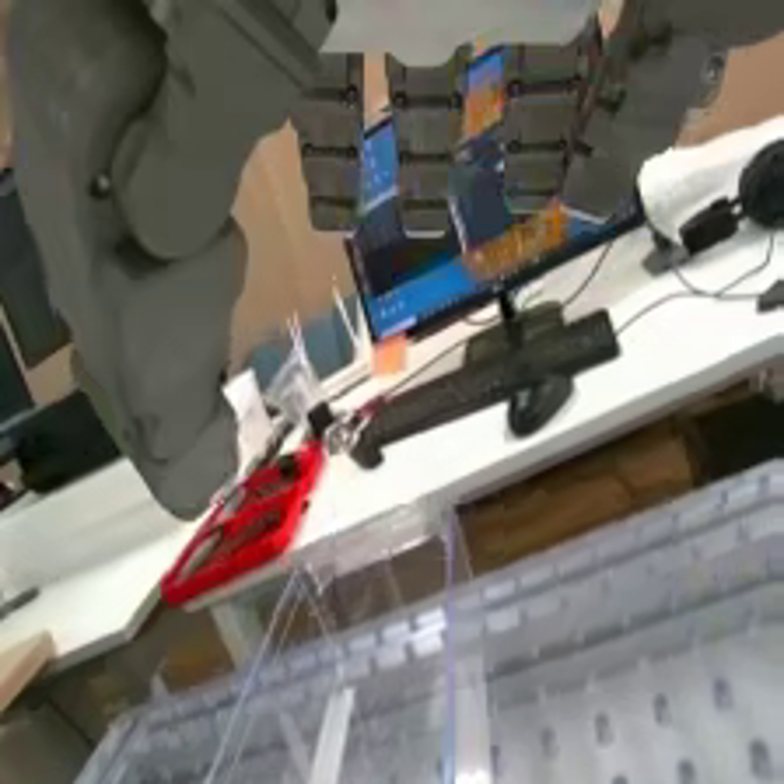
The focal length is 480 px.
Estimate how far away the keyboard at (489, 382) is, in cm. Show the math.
Actual span ≈ 42.4 cm
Opposite edges: (361, 436), (613, 331)
Apparent span = √((613 - 361)² + (436 - 331)²) = 273 px
Distance = focal length · actual span / apparent span = 480 · 42.4 / 273 = 74.5 cm
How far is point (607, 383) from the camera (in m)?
0.624
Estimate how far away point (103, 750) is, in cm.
35.9
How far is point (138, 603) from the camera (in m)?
0.727
